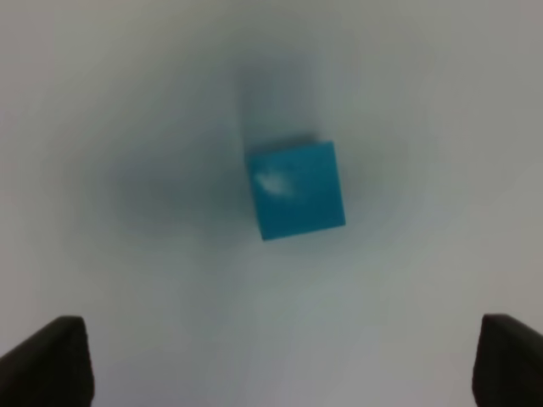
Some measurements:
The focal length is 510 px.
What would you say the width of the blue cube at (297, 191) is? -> Roughly 4 centimetres.
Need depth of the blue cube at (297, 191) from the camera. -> Roughly 24 centimetres.
